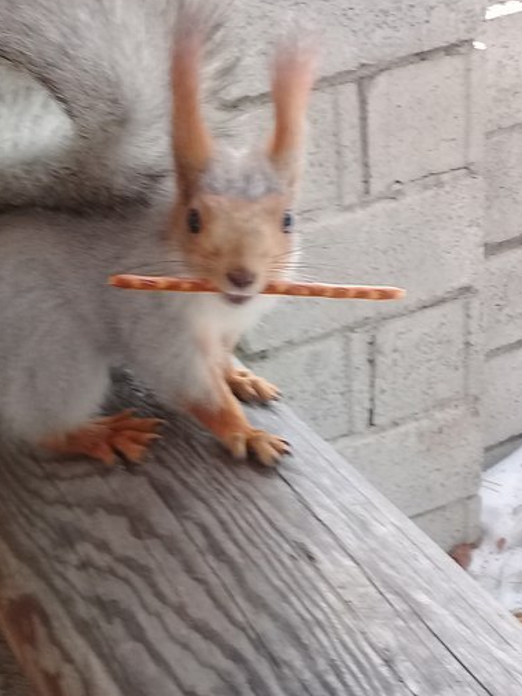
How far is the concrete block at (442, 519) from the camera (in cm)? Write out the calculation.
Endpoints: (414, 522), (479, 497)
Physical size ≈ 12.1 cm
Size in the image = √((479 - 414)² + (522 - 497)²) = 70 px
Focal length ≈ 1250 px
Distance = focal length × physical size / size in the image = 1250 × 12.1 / 70 = 216.1 cm
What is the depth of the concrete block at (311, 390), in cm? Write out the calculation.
Endpoints: (248, 360), (368, 360)
Physical size ≈ 17.9 cm
Size in the image = 368 - 248 = 120 px
Distance = focal length × physical size / size in the image = 1250 × 17.9 / 120 = 186.5 cm
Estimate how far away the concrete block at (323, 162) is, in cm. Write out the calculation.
Endpoints: (317, 87), (317, 221)
Physical size ≈ 18.1 cm
Size in the image = 221 - 87 = 134 px
Distance = focal length × physical size / size in the image = 1250 × 18.1 / 134 = 168.8 cm
